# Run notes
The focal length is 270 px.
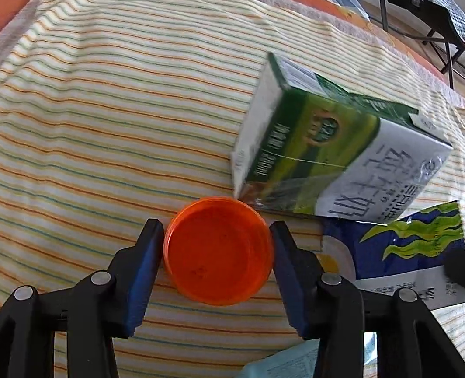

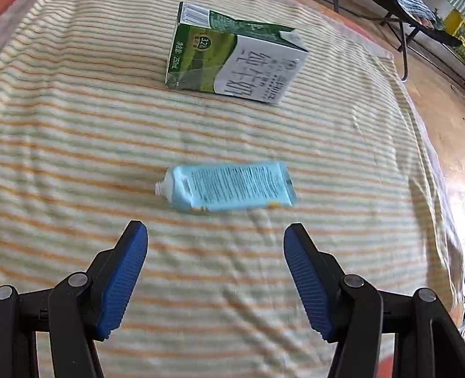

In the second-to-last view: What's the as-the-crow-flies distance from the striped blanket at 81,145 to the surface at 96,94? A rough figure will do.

approx. 4 centimeters

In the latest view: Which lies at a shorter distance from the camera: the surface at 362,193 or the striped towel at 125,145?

the striped towel at 125,145

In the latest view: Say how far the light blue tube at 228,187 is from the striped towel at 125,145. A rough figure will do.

approx. 8 centimeters

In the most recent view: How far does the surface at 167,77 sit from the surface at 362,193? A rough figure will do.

approx. 21 centimeters

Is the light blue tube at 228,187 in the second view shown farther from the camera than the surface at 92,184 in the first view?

yes

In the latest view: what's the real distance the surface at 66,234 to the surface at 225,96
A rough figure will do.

approx. 17 centimeters

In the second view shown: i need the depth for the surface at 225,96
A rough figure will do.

approx. 23 centimeters

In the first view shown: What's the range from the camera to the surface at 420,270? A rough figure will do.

approx. 12 centimeters

